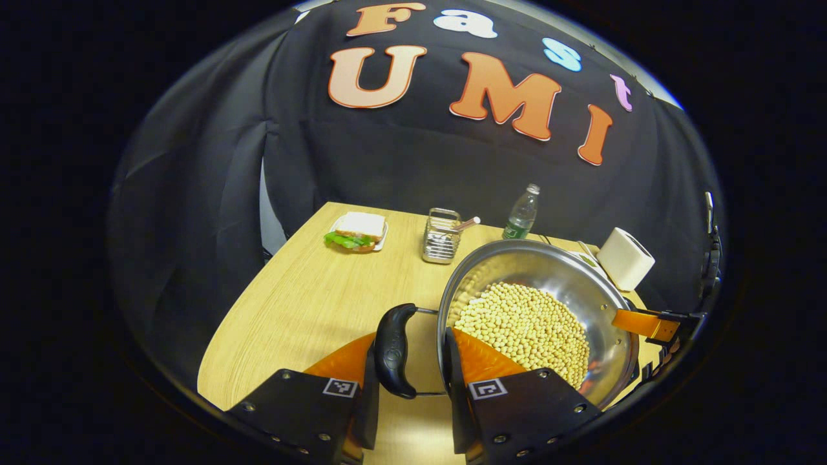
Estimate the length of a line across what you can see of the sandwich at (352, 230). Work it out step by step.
True size ≈ 11.1 cm
Endpoints: (335, 228), (382, 235)
Size in pixels = √((382 - 335)² + (235 - 228)²) = 48 px
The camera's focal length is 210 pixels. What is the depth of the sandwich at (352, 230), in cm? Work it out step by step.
Depth = focal length × true size / size in pixels = 210 × 11.1 / 48 = 48.6 cm
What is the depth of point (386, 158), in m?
0.677
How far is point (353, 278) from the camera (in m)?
0.395
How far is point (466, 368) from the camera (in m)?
0.083
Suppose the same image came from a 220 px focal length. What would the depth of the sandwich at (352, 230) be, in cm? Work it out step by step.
Depth = focal length × true size / size in pixels = 220 × 11.1 / 48 = 50.9 cm
